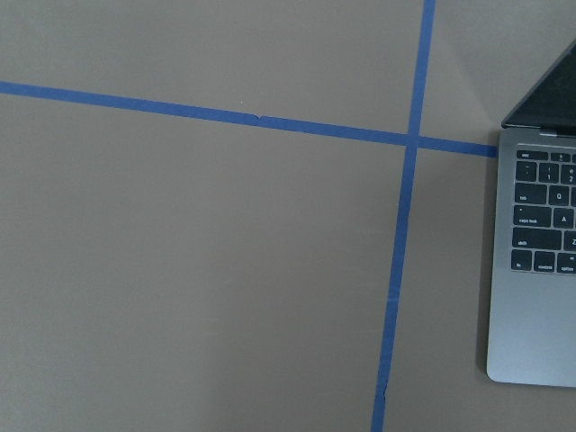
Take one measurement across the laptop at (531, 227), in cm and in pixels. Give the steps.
Physical size ≈ 23.9 cm
Edges: (531, 90), (531, 383)
Apparent size = 383 − 90 = 293 px
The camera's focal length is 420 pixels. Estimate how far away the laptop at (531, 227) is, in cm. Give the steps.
Distance = focal length × physical size ÷ apparent size = 420 × 23.9 ÷ 293 = 34.3 cm
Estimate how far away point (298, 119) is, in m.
0.36
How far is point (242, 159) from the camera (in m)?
0.36
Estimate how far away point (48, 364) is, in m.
0.36
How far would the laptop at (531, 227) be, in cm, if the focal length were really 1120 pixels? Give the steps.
Distance = focal length × physical size ÷ apparent size = 1120 × 23.9 ÷ 293 = 91.4 cm
